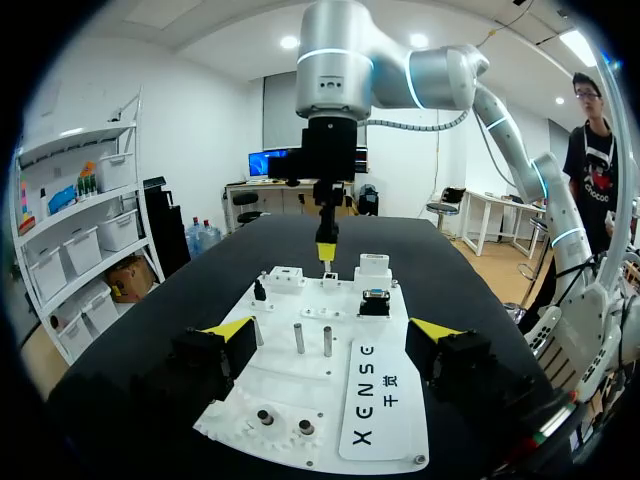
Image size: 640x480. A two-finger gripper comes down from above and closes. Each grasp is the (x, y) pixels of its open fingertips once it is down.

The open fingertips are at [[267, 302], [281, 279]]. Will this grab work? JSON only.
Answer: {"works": false, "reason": "finger_hits_object"}

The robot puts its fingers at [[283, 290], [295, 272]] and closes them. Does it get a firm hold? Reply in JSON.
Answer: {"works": true}

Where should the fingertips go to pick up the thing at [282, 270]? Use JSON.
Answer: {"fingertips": [[267, 279], [309, 281]]}

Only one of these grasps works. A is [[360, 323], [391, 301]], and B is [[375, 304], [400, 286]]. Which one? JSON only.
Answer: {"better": "A", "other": "finger_hits_object"}

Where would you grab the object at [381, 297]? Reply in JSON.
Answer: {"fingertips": [[350, 317], [394, 303]]}

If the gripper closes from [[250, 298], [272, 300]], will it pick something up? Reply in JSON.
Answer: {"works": true}

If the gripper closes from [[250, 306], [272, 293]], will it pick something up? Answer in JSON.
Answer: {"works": true}

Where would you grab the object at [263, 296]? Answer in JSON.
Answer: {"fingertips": [[245, 303], [277, 295]]}

